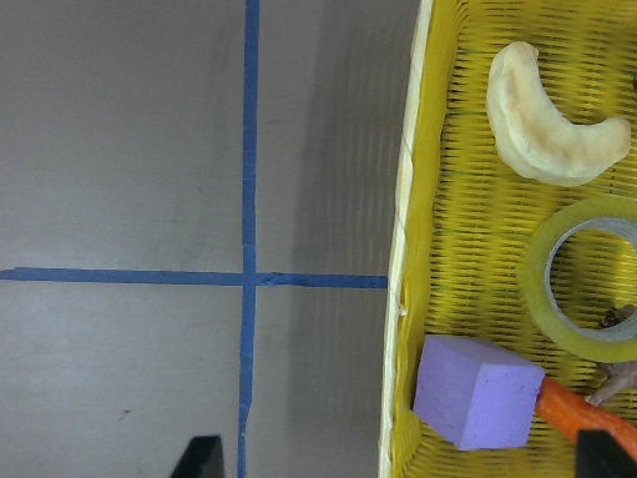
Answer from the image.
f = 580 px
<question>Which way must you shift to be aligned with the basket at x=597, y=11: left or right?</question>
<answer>right</answer>
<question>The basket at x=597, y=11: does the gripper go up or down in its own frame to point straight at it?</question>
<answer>up</answer>
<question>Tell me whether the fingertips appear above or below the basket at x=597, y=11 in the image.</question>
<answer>below</answer>
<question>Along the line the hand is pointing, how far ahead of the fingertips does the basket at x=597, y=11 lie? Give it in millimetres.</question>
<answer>271 millimetres</answer>
